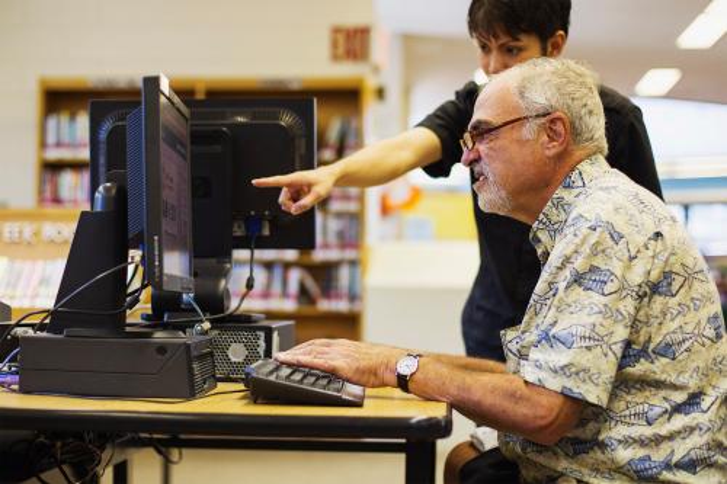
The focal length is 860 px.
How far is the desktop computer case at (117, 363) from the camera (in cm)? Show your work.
Opposite edges: (19, 361), (214, 366)
True span ~ 30.7 cm
Span in the image = sqrt((214 - 19)**2 + (366 - 361)**2) = 195 px
Depth = focal length * true span / span in the image = 860 * 30.7 / 195 = 135.4 cm
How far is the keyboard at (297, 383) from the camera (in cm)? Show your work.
Opposite edges: (245, 384), (364, 389)
True span ~ 18.3 cm
Span in the image = sqrt((364 - 245)**2 + (389 - 384)**2) = 119 px
Depth = focal length * true span / span in the image = 860 * 18.3 / 119 = 132.3 cm
